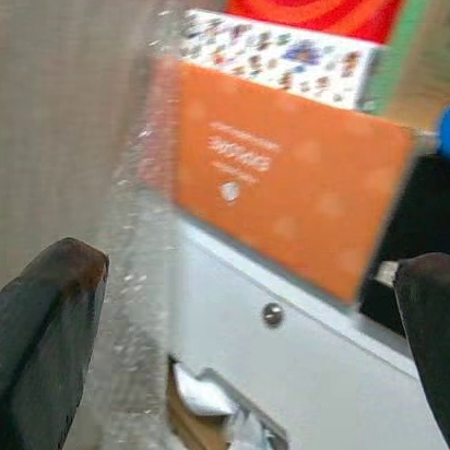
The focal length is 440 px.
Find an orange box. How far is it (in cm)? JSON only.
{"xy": [297, 176], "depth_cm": 35.4}
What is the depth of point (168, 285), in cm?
47.5
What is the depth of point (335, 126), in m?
0.327
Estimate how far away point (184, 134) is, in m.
0.422
